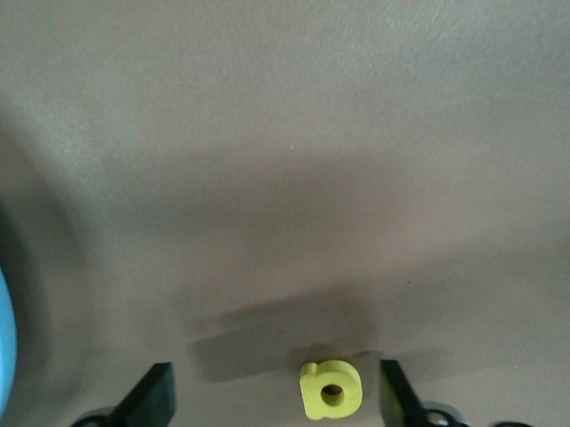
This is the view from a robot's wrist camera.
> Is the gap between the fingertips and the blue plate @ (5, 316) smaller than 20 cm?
yes
